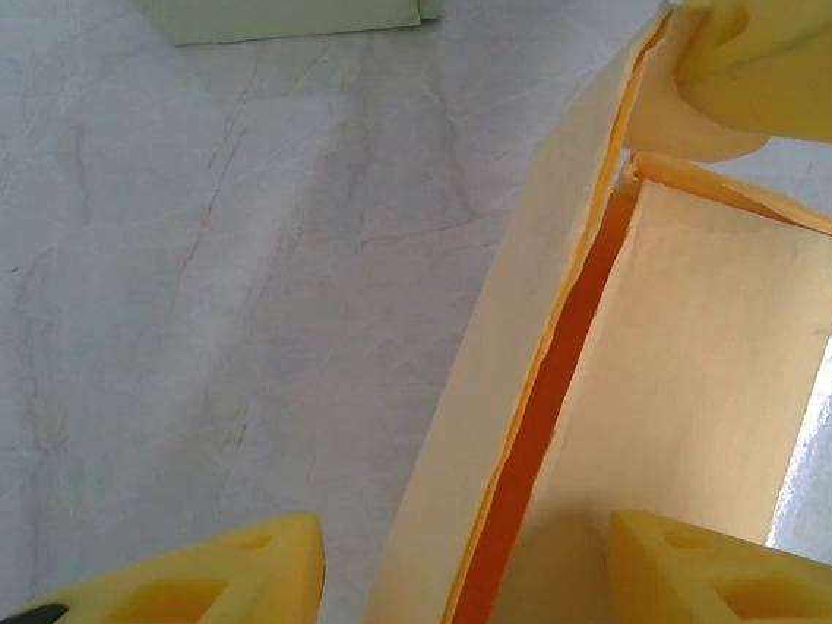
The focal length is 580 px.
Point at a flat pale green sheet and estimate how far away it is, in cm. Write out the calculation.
Pixel: (277, 6)
Opposite edges: (138, 9), (440, 9)
Apparent size = 440 − 138 = 302 px
Actual size ≈ 10.8 cm
Distance = focal length × actual size / apparent size = 580 × 10.8 / 302 = 20.7 cm
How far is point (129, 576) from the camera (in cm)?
6.9
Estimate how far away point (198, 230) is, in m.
0.213
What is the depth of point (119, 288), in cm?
21.1
